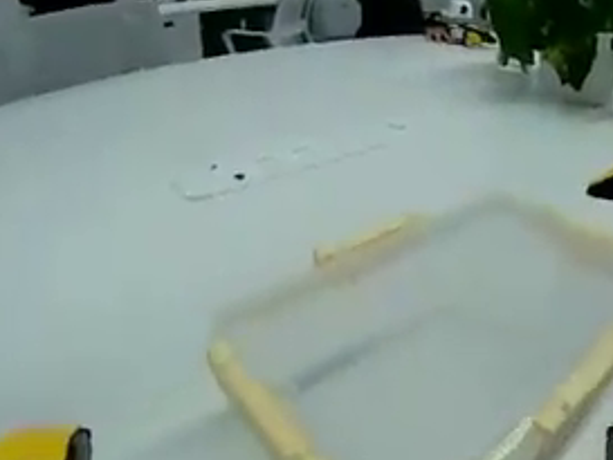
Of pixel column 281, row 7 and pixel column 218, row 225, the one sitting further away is pixel column 281, row 7.
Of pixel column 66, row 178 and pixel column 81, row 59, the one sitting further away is pixel column 81, row 59.
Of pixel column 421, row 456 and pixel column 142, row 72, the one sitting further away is pixel column 142, row 72.
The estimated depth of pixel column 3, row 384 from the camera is 0.222m.
